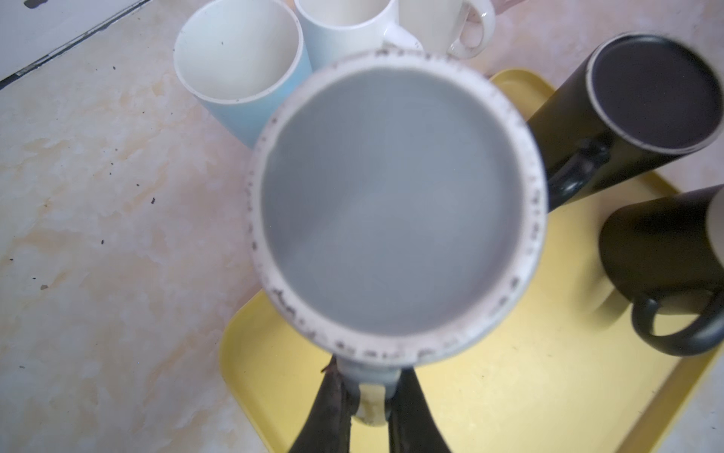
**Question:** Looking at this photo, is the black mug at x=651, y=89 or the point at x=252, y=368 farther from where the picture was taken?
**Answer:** point at x=252, y=368

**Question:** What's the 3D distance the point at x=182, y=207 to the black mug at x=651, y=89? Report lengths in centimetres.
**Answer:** 36.3

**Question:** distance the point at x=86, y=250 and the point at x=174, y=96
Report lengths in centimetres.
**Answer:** 16.3

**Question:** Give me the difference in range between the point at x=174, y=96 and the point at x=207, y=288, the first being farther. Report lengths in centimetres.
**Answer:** 4.8

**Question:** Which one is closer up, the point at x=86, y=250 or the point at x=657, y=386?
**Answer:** point at x=657, y=386

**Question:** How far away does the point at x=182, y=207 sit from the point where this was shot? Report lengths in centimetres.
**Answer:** 24.0

